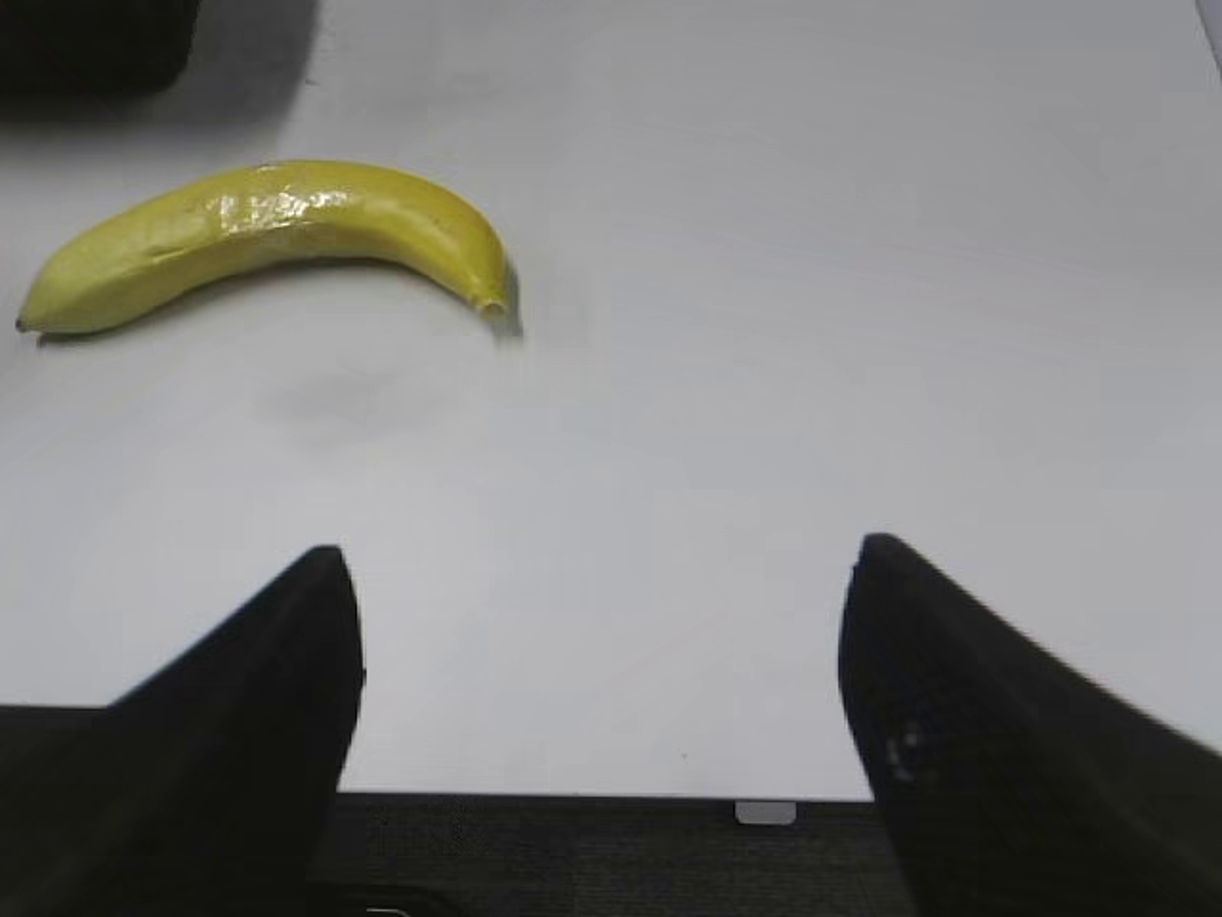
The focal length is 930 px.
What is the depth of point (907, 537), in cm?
33.4
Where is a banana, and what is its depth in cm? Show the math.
Location: (268, 234)
Opposite edges: (59, 249), (502, 247)
Size in pixels = sqrt((502 - 59)^2 + (249 - 247)^2) = 443 px
True size ≈ 16.3 cm
Distance = focal length * true size / size in pixels = 930 * 16.3 / 443 = 34.2 cm
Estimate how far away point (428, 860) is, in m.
0.321
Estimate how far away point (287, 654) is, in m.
0.096
